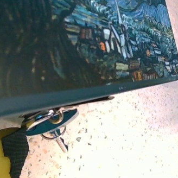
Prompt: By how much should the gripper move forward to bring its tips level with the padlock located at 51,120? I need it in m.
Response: Roughly 0.022 m.

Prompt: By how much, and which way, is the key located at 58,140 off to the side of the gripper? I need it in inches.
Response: Left 1.6 in.

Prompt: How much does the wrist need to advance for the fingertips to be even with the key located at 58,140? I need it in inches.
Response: Roughly 1.1 in.

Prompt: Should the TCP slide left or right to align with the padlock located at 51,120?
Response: Left.

